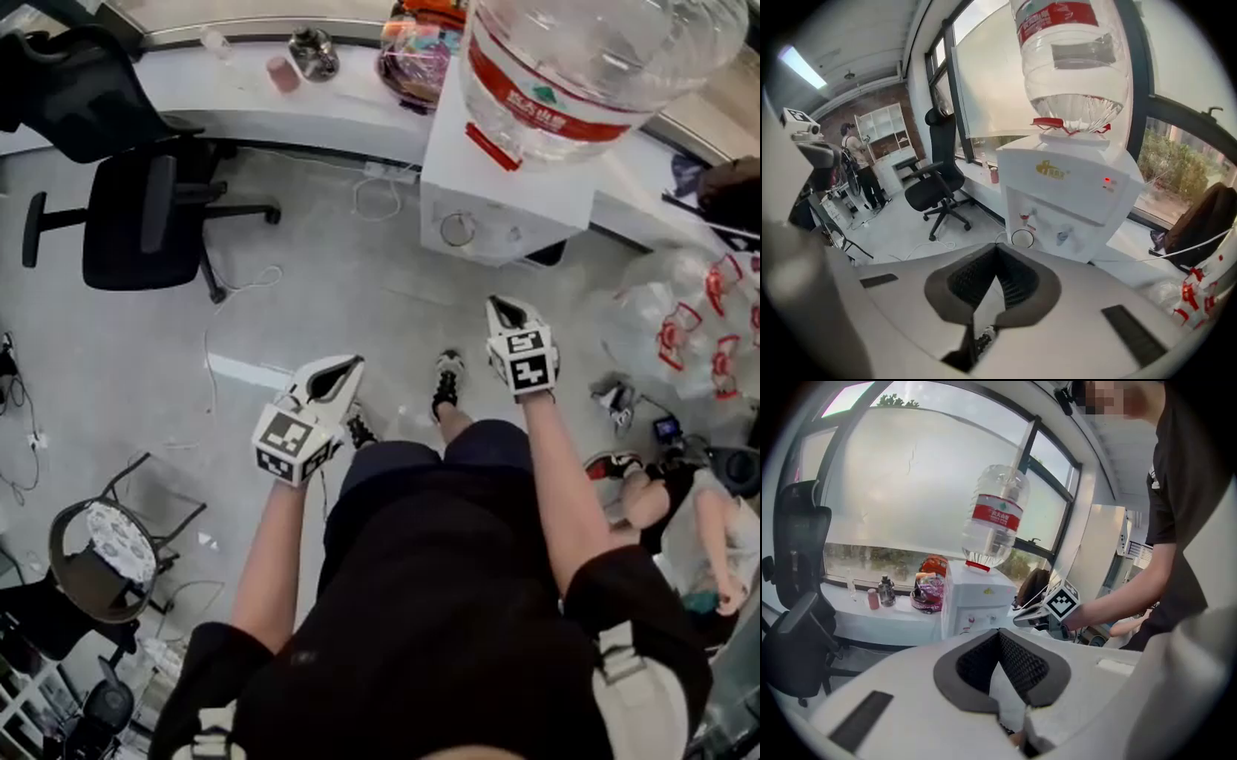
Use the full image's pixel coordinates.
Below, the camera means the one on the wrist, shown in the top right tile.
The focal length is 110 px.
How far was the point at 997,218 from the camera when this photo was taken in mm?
1144

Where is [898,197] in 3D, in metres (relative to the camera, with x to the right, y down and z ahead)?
(-2.118, 0.210, 1.861)

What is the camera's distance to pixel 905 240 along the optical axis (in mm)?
985

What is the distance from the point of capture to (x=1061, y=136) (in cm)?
21.4

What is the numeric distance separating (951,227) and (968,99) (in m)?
1.544

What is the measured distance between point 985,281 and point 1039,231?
0.297 m

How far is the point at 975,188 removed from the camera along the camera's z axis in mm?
1231

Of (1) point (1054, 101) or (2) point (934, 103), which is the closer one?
(1) point (1054, 101)

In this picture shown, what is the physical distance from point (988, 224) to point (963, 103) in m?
1.559

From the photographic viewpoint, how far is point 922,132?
218.3 centimetres

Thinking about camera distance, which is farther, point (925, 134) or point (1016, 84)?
point (925, 134)

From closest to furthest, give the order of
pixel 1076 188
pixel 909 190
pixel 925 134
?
pixel 1076 188, pixel 909 190, pixel 925 134

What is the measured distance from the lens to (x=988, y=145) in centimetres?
133.8

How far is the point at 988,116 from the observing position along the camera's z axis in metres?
1.090

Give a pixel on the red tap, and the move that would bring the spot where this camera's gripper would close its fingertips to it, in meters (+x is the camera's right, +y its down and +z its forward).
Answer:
[1023, 220], offset (0.072, 0.036, 0.186)

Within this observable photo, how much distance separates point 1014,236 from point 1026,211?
164mm

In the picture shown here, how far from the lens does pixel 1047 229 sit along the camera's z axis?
307 mm

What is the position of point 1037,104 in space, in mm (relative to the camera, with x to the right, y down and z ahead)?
(89, -194, 219)
